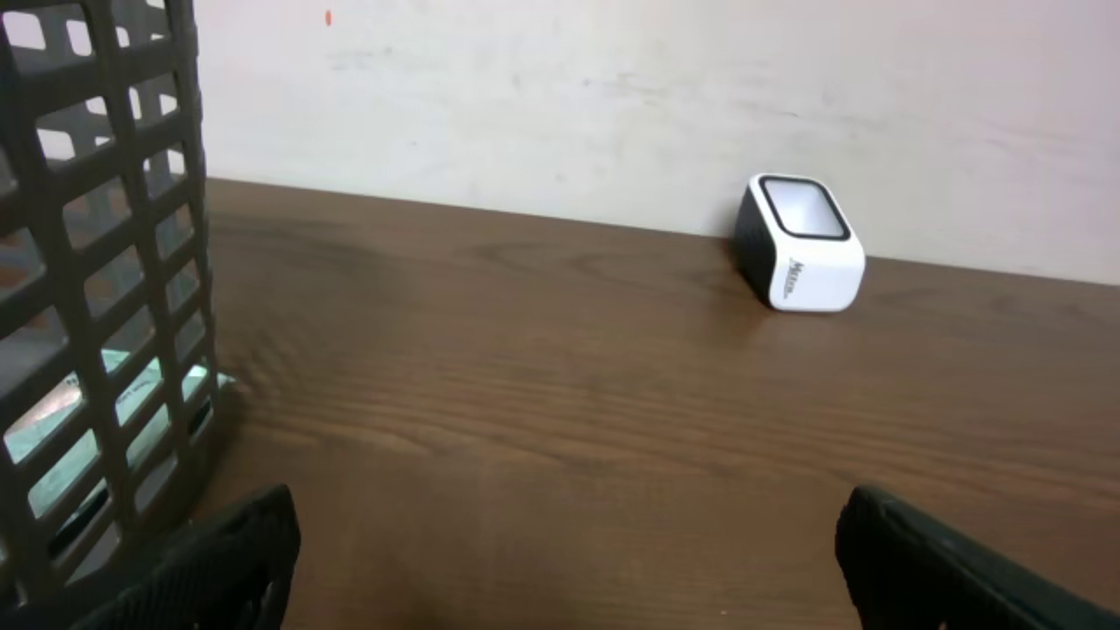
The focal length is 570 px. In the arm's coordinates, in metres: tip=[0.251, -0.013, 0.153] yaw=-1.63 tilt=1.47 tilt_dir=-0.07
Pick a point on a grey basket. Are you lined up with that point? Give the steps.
Grey basket: at (107, 312)
Spot straight below the gripper: below the picture
Error right in the picture ≈ -0.135 m
Error up in the picture ≈ 0.082 m
Picture right, in the arm's axes = (cos(yaw), sin(yaw)) = (cos(-1.63), sin(-1.63)) = (-0.059, -0.998)
Picture up, in the arm's axes = (-sin(yaw), cos(yaw)) = (0.998, -0.059)
Move = error right × picture right + error up × picture up = -0.135 × (-0.059, -0.998) + 0.082 × (0.998, -0.059) = (0.090, 0.130) m
Goal = tip + move = (0.251, -0.013) + (0.090, 0.130) = (0.341, 0.117) m
Distance to move = √(0.090² + 0.130²) = 0.158 m
Lined up (within 0.02 m)? 0.158 ≥ 0.02, so no
